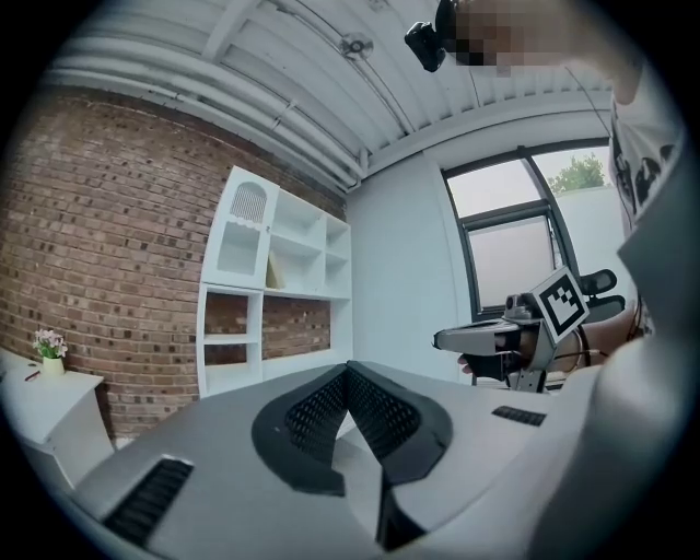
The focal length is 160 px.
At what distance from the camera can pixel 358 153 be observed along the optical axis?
1656 mm

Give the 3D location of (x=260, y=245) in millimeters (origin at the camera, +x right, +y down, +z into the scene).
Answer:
(-474, -185, 798)

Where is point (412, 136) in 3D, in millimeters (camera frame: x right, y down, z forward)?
(649, -1517, 1343)

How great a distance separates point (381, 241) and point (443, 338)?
1.45 meters

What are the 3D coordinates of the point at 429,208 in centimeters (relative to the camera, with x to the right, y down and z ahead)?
(68.8, -63.7, 130.5)

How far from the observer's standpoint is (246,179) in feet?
2.47

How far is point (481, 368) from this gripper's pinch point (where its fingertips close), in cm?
18.3

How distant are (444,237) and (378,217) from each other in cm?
69.0

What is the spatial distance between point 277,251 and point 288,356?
2.605 ft

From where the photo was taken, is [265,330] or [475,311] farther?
[475,311]

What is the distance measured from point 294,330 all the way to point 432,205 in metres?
1.57

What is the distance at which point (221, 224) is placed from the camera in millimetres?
648

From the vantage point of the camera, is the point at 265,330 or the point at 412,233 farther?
the point at 412,233

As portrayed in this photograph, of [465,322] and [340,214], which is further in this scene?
[340,214]

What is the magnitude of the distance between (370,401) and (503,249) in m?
1.74

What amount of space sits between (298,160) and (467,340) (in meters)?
1.89

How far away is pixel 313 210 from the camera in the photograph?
1.16m

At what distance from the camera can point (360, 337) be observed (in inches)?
60.13

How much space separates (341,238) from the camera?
1.45m

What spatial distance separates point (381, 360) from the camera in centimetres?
136.0

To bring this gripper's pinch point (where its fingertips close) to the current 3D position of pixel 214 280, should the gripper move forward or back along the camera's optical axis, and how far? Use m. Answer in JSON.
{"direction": "forward", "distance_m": 0.500}

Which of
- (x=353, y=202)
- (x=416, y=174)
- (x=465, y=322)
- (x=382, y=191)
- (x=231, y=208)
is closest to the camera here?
(x=231, y=208)

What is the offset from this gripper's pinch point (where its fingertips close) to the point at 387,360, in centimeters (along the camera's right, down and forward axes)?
(30.9, 63.5, 121.5)

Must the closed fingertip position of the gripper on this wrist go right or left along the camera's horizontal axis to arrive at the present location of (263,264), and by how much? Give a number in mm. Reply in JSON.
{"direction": "left", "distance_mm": 464}

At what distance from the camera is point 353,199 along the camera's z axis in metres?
1.86

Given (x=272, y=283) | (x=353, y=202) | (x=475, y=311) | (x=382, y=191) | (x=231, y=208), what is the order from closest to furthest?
1. (x=231, y=208)
2. (x=272, y=283)
3. (x=475, y=311)
4. (x=382, y=191)
5. (x=353, y=202)

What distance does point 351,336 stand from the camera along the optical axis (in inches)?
50.63
